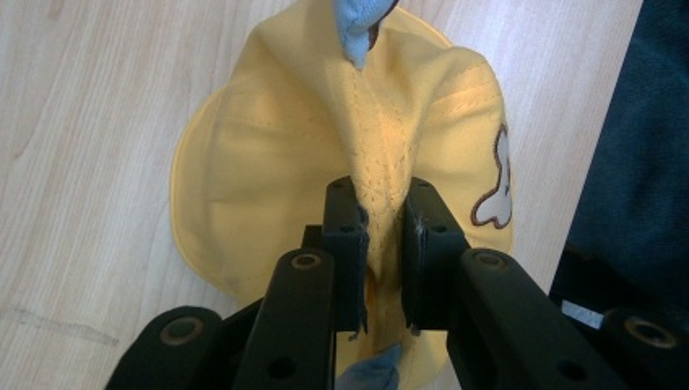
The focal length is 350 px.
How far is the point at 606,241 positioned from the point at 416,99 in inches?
11.46

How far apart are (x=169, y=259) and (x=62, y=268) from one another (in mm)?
71

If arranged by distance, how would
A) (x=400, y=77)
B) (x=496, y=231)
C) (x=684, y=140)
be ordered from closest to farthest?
(x=400, y=77) < (x=496, y=231) < (x=684, y=140)

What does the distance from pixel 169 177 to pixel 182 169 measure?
11 millimetres

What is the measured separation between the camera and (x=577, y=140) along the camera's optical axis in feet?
0.737

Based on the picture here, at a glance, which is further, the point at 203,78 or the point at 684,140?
the point at 684,140

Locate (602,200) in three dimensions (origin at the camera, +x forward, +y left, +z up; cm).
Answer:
(28.7, -21.4, -0.5)

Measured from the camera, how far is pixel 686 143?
0.254m

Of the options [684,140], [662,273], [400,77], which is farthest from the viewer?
[662,273]

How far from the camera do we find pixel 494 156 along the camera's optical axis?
13.9 centimetres

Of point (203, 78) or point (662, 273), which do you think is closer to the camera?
point (203, 78)

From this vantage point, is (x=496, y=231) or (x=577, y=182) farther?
(x=577, y=182)

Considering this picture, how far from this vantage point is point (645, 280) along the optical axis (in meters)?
0.302

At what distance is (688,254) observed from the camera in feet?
0.883

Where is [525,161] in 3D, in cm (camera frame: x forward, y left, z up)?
(22.5, -11.7, 2.1)

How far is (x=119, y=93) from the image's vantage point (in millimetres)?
222

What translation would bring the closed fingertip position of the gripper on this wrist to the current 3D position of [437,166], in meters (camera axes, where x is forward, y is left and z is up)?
(0.020, -0.025, 0.017)

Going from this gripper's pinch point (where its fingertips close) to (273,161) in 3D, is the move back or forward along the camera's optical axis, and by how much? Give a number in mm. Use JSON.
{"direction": "forward", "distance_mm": 36}

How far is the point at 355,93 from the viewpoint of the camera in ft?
0.309

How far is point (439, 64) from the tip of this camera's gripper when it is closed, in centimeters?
5.8

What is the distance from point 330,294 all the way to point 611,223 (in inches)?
12.63

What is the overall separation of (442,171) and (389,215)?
48 mm

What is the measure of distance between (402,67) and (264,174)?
0.072 metres

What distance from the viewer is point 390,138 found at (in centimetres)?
9.6

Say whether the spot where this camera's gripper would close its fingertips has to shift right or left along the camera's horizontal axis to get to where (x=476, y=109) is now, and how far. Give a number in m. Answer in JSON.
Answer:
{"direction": "right", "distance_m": 0.041}

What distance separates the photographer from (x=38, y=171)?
0.736 feet

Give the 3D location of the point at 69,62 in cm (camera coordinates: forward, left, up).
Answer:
(22.1, 17.4, 8.4)
